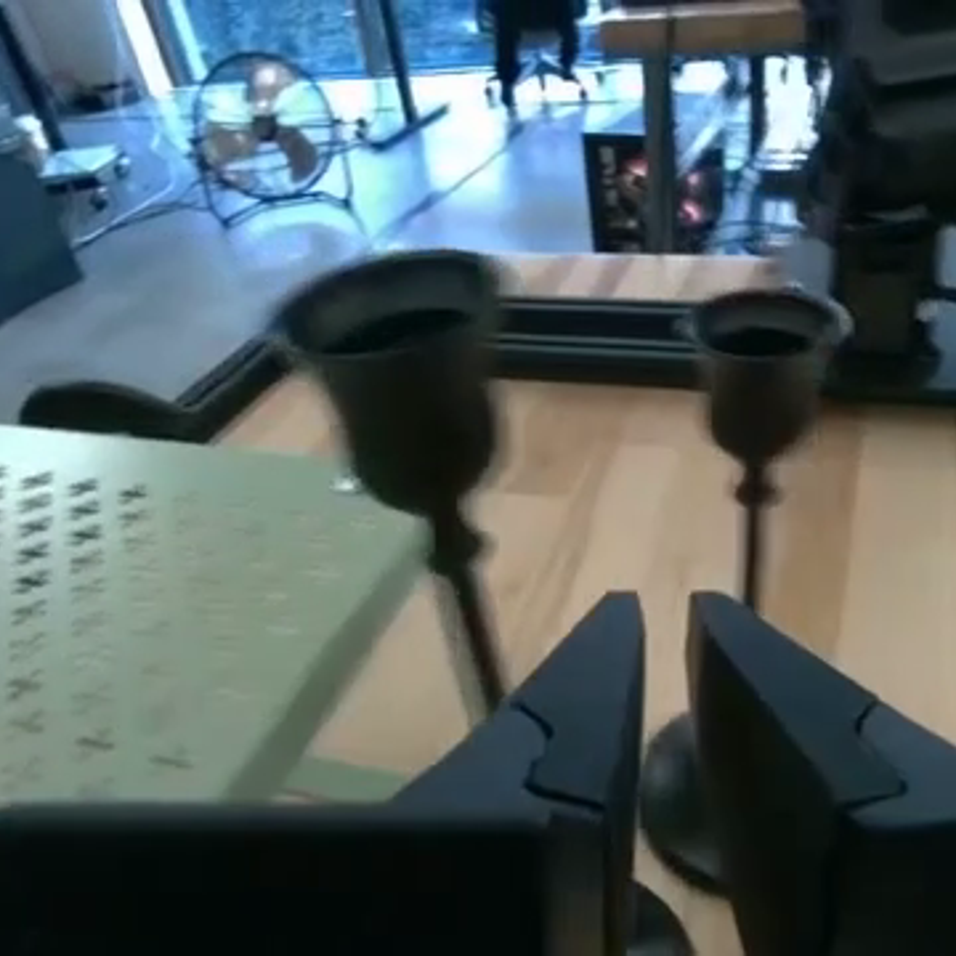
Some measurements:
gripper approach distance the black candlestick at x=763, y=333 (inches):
4
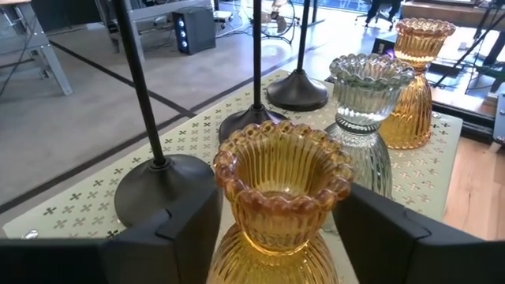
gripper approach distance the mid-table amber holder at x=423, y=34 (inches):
4
